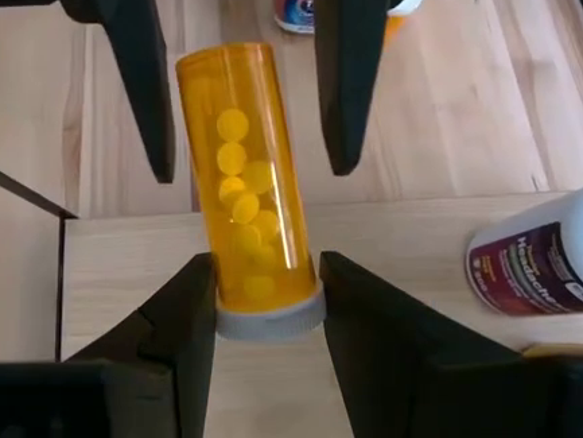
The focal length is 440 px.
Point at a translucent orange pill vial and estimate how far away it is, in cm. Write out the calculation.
Location: (271, 291)
Edge pixels: (227, 44), (274, 337)
Size in the image = √((274 − 227)² + (337 − 44)²) = 297 px
True size ≈ 6.5 cm
Distance = focal length × true size ÷ size in the image = 440 × 6.5 ÷ 297 = 9.6 cm
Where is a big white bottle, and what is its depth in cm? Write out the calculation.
Location: (559, 260)
Edge pixels: (558, 200), (563, 313)
Size in the image = √((563 − 558)² + (313 − 200)²) = 113 px
True size ≈ 6.0 cm
Distance = focal length × true size ÷ size in the image = 440 × 6.0 ÷ 113 = 23.4 cm
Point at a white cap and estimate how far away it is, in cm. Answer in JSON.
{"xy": [280, 324], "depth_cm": 9.4}
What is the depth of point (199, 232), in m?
0.287
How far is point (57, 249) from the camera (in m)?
0.318
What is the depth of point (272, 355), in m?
0.268
